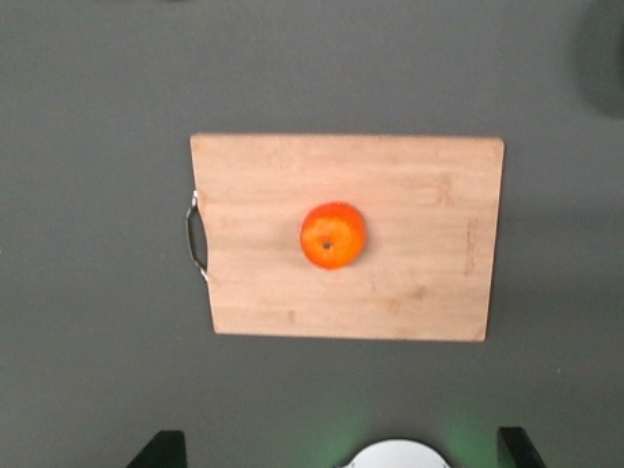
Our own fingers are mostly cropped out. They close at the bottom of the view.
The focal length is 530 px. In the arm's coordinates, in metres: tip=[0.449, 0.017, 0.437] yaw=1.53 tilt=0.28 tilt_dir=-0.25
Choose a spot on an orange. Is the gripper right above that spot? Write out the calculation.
Orange: pixel (332, 232)
Going straight down, the gripper lands at: (389, 177)
Offset right in the picture ~ -0.056 m
Offset up in the picture ~ -0.045 m
Picture right, in the arm's axes = (cos(yaw), sin(yaw)) = (cos(1.53), sin(1.53)) = (0.041, 0.999)
Picture up, in the arm's axes = (-sin(yaw), cos(yaw)) = (-0.999, 0.041)
Move = offset right * picture right + offset up * picture up = -0.056 * (0.041, 0.999) + (-0.045) * (-0.999, 0.041) = (0.043, -0.058) m
New position = tip + move = (0.449, 0.017) + (0.043, -0.058) = (0.492, -0.041) m
Distance to move = sqrt(0.043**2 + (-0.058)**2) = 0.072 m
Lined up (within 0.02 m)? 0.072 >= 0.02, so no
